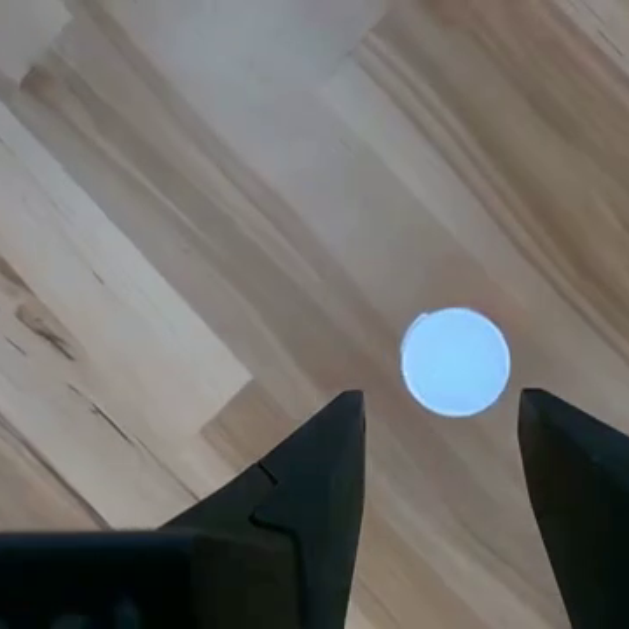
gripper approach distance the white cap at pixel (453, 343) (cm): 3.0
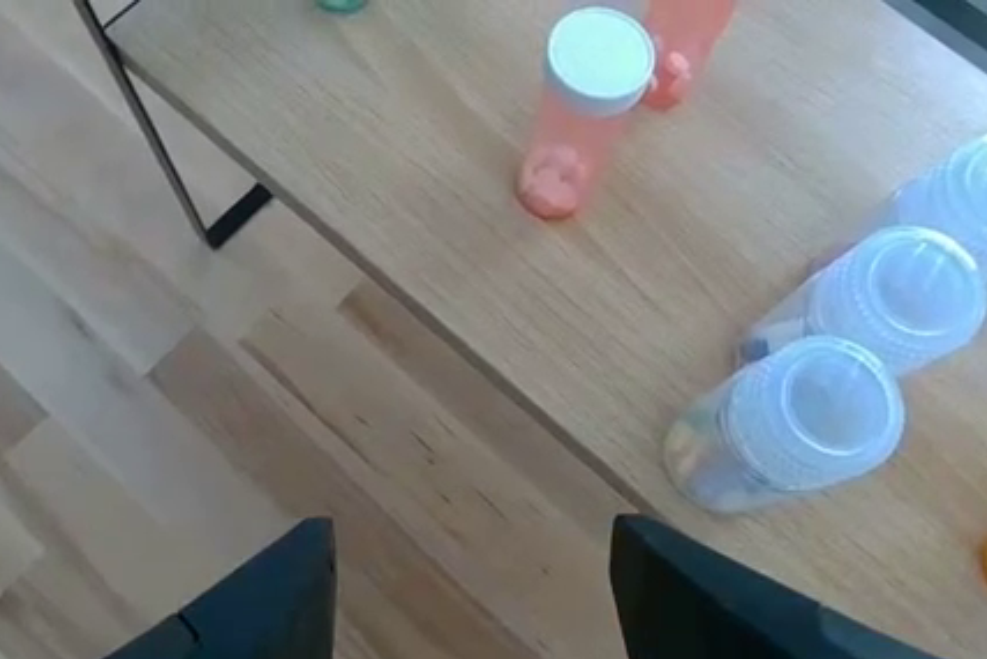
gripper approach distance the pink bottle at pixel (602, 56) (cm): 10.1
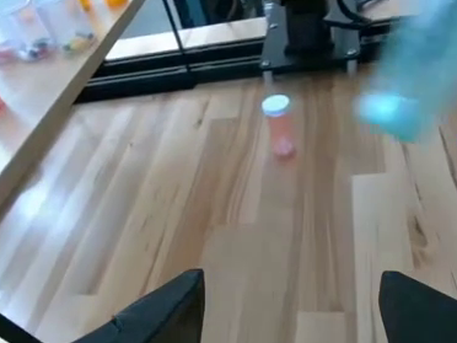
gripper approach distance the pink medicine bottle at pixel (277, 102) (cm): 29.4
